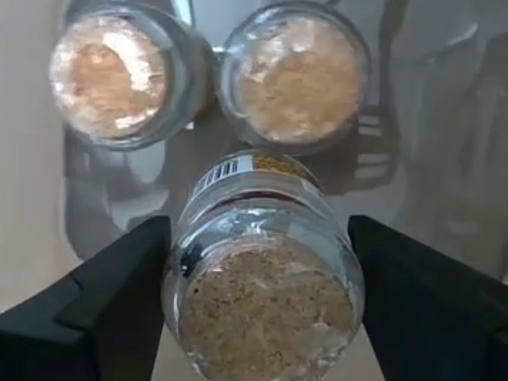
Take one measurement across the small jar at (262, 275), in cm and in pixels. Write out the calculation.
True size: about 3.8 cm
Edges: (170, 330), (343, 229)
Size in pixels = sqrt((343 - 170)^2 + (330 - 229)^2) = 200 px
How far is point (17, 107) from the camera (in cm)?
18.2
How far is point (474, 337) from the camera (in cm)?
6.2
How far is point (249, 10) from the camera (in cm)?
16.7
